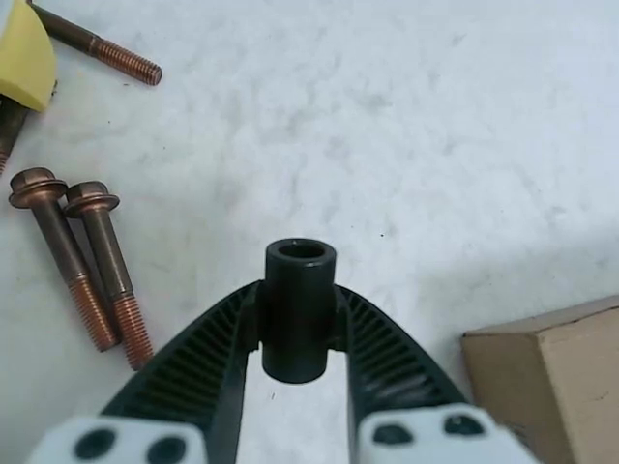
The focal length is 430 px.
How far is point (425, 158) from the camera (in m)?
0.215
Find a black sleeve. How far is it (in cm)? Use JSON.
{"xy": [301, 271], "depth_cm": 11.6}
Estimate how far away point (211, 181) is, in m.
0.195
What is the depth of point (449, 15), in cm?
23.9
